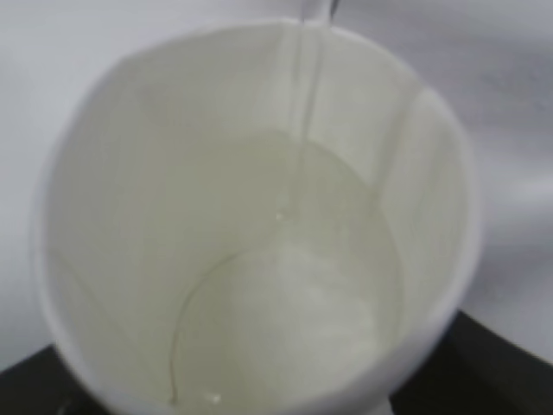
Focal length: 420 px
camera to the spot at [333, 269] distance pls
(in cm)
16.6 centimetres
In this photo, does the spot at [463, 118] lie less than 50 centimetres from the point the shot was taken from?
yes
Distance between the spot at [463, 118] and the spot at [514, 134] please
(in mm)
25 millimetres
